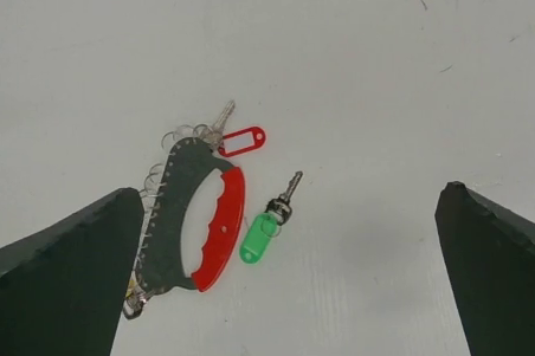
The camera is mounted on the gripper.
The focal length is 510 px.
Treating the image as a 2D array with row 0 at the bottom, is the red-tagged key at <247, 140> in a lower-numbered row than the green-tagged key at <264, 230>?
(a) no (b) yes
(a)
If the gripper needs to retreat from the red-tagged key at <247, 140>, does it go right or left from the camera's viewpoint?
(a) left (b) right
(b)
